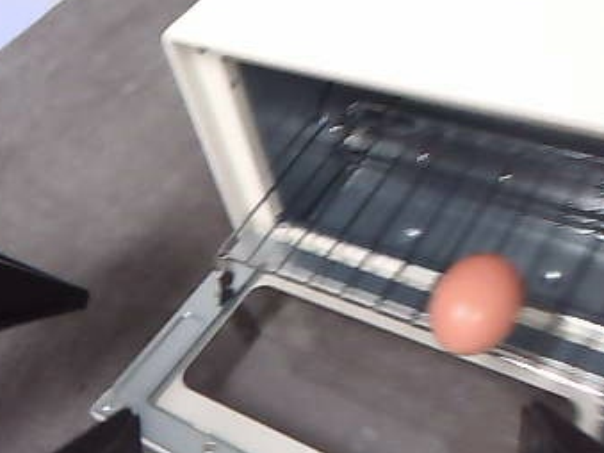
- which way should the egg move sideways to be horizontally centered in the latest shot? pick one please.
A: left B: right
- A
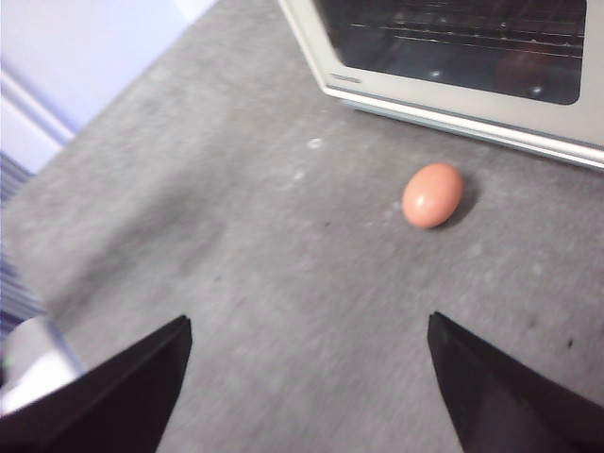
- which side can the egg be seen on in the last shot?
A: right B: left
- A
